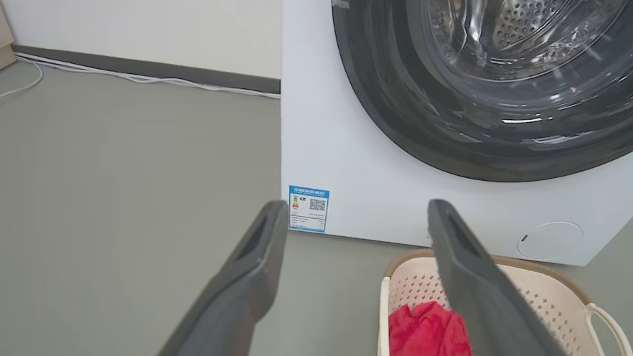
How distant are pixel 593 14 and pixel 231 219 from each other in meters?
0.66

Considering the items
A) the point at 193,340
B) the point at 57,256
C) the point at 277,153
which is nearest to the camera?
the point at 193,340

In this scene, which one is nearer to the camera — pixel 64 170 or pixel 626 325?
pixel 626 325

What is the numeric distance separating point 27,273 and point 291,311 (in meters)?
0.42

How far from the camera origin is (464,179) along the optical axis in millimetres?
537

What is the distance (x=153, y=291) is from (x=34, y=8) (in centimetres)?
83.4

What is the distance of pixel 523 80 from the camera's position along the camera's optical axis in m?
0.45

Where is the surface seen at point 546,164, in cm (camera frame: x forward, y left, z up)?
(46.9, -33.0, 1.8)

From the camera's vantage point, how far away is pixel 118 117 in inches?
36.40

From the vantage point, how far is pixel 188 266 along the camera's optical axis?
0.63 meters

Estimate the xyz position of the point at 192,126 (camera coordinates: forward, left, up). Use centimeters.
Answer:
(91.1, 30.3, 12.9)

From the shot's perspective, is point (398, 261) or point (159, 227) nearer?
point (398, 261)

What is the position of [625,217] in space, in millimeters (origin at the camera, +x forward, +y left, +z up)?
(547, -536, -71)

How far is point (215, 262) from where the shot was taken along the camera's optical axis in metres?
0.64

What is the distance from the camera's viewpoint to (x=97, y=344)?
53.7cm

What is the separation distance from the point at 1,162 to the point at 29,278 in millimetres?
332

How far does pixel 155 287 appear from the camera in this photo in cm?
60.4

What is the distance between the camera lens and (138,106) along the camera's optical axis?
96.2cm

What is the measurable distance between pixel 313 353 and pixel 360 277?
0.488ft

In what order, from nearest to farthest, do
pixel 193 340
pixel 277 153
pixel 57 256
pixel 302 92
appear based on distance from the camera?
pixel 193 340 < pixel 302 92 < pixel 57 256 < pixel 277 153

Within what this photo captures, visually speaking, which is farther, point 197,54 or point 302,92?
point 197,54

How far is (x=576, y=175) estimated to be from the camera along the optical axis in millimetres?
501

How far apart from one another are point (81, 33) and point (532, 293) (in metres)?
1.19
